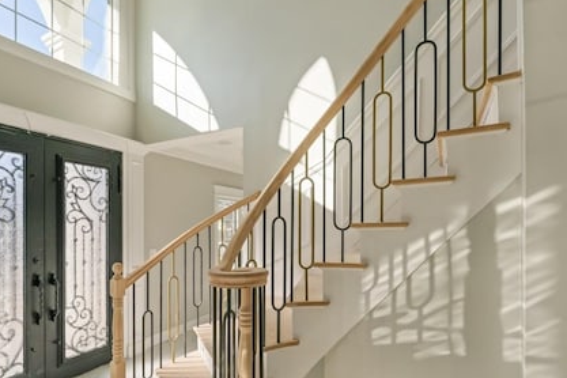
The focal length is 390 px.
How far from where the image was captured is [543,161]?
1.59m

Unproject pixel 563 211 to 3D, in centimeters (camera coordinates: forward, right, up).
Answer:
(157, 101, -9)

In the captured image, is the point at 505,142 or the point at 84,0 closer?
the point at 505,142

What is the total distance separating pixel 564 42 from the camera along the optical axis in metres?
1.61

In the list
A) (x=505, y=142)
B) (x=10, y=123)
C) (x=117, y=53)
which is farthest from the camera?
(x=117, y=53)

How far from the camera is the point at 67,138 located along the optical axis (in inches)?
133

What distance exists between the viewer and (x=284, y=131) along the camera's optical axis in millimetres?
3461

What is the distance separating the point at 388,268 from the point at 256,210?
735mm

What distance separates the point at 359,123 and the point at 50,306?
3027mm

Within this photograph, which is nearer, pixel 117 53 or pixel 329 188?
pixel 329 188

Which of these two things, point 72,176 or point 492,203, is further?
point 72,176

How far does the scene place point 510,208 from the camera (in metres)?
2.20

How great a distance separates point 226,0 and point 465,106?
2.37 m

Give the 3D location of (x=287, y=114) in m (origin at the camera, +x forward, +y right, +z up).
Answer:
(3.44, 0.01, 0.64)

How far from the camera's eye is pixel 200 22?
383 cm

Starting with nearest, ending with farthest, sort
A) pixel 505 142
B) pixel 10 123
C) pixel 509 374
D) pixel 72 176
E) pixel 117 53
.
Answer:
pixel 505 142, pixel 509 374, pixel 10 123, pixel 72 176, pixel 117 53

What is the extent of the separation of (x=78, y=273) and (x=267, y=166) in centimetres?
206

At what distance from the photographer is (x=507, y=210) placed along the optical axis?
2210 mm

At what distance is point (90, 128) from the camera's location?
11.6ft

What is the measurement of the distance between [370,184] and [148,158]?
2648 mm

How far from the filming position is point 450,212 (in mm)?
1890

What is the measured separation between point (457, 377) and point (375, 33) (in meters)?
2.44

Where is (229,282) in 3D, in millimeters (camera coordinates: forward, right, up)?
(1465, -218, -363)
